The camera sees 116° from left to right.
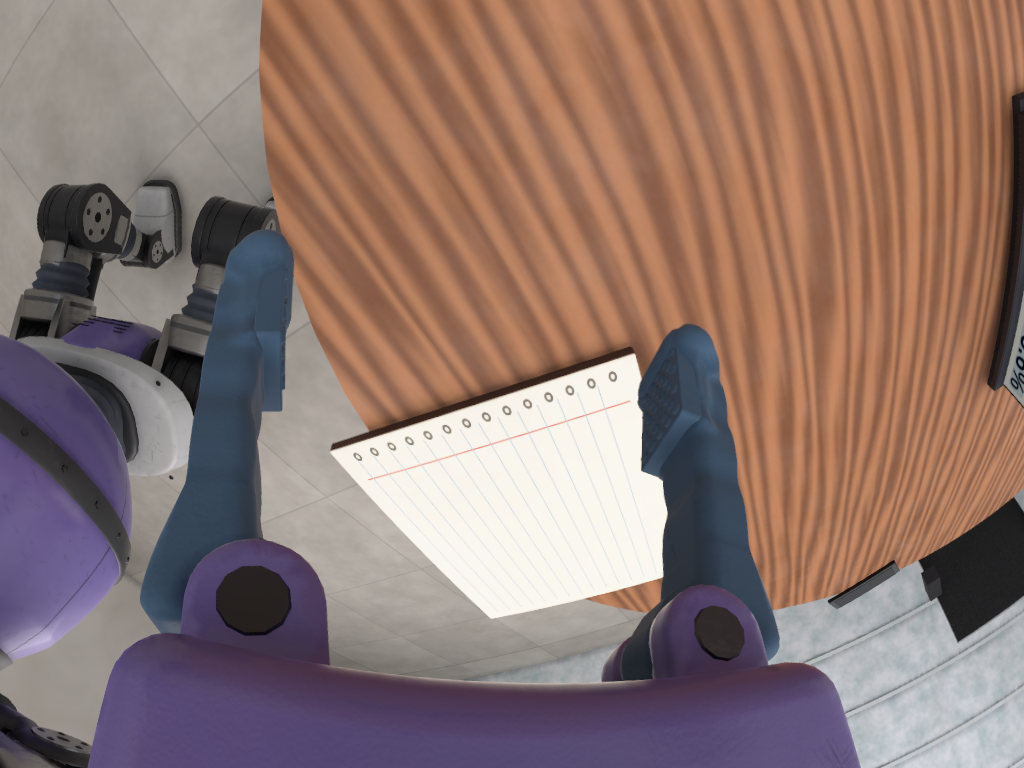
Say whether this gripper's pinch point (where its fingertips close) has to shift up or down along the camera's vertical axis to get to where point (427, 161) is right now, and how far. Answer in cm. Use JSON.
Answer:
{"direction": "up", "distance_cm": 11.2}

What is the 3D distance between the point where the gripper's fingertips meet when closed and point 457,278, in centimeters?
19.7

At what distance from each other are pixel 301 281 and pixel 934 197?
0.488m

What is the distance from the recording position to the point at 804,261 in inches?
12.73

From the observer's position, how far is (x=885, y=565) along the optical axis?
0.704 metres

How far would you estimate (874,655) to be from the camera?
181.6cm

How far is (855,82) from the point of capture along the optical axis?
236 mm

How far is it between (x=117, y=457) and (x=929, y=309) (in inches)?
33.46

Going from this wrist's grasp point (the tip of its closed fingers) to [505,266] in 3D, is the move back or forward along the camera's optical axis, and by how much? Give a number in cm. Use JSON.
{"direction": "forward", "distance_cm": 18.5}

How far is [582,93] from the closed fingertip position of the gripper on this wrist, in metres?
0.192

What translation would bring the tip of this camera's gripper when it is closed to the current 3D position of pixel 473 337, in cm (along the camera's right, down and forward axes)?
(-1.9, -1.5, 21.8)

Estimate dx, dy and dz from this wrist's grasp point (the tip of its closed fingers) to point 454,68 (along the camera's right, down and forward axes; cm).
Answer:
(-2.3, -15.5, 10.3)

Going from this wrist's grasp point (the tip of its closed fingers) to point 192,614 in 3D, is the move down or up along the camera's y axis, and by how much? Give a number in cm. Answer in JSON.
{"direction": "down", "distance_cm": 4.5}

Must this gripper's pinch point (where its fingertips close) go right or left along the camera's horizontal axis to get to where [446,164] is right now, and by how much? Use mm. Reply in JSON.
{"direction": "left", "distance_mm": 30}

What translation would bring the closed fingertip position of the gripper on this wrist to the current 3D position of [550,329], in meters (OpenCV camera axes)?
(0.035, -0.020, 0.218)

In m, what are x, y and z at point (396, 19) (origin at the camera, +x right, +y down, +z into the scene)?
(-0.062, -0.195, 0.217)

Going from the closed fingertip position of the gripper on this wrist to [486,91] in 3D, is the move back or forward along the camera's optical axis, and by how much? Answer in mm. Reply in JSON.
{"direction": "forward", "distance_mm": 113}

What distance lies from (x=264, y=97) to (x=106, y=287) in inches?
49.91

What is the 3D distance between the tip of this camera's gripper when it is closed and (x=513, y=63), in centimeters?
18.9

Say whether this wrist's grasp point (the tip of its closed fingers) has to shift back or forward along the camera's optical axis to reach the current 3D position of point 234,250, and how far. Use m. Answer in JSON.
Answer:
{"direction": "back", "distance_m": 0.030}
